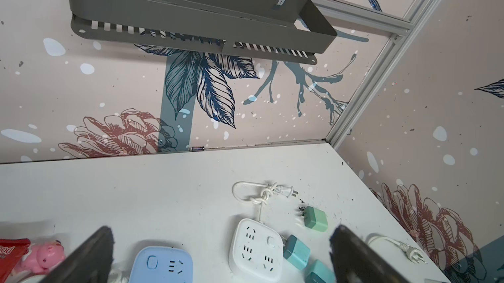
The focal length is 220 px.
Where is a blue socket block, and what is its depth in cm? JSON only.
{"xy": [158, 279], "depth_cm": 35.0}
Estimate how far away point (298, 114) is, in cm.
74.4
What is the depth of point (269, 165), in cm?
65.9
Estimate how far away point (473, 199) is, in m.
0.519
